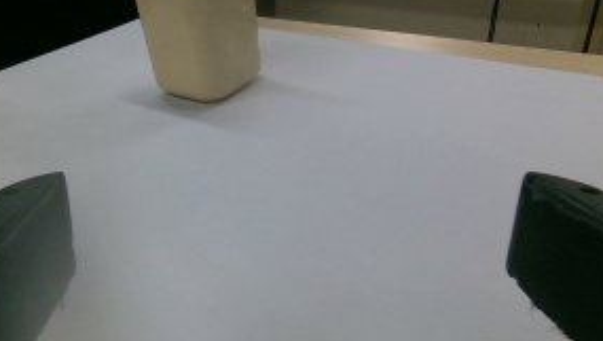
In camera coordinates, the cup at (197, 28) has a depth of 35.7 centimeters.
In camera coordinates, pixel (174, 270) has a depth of 23.7 centimeters.
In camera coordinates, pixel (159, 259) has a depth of 24.4 centimeters.
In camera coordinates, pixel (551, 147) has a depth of 30.8 centimeters.
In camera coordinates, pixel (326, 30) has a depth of 60.5 centimeters.
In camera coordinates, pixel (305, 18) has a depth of 173.9 centimeters.
